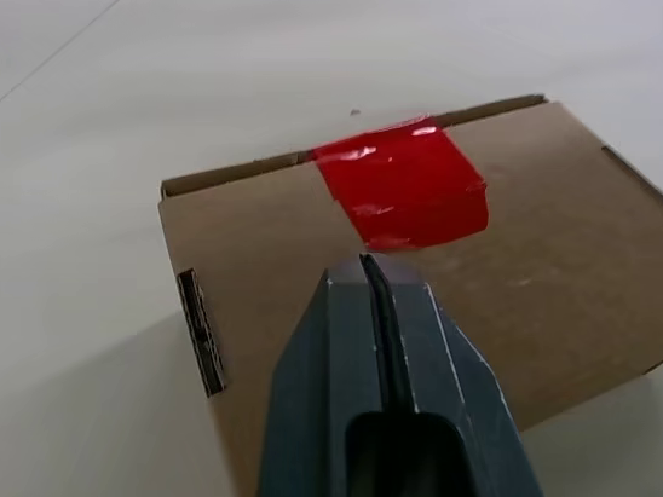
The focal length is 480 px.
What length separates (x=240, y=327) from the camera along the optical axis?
104mm

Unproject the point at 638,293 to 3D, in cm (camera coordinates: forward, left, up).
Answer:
(11.6, -7.5, -1.1)

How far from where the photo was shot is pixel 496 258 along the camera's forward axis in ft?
0.393

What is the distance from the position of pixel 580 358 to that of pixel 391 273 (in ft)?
0.184

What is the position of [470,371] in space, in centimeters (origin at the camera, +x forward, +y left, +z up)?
(6.3, -1.8, -1.6)

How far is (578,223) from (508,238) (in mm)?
23

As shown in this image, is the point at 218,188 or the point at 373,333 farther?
the point at 218,188

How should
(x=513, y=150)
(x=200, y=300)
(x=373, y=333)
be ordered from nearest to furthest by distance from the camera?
(x=373, y=333), (x=200, y=300), (x=513, y=150)

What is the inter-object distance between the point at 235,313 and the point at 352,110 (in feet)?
0.643

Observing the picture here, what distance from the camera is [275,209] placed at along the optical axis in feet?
0.423

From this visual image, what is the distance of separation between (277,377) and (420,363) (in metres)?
0.019

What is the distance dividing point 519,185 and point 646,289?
42 mm

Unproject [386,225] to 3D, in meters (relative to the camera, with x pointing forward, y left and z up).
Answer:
(0.122, -0.014, 0.006)

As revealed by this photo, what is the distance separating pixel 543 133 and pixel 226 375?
122mm

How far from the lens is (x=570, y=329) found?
109mm

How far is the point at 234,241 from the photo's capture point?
12.1 centimetres

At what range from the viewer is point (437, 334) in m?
0.067

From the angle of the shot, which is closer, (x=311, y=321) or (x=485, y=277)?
(x=311, y=321)

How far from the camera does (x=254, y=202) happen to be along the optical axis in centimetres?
12.9

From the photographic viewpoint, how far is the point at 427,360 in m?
0.063

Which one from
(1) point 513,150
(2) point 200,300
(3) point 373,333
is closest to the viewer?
(3) point 373,333

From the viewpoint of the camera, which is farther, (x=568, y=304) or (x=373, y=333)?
(x=568, y=304)

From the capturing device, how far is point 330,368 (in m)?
0.061
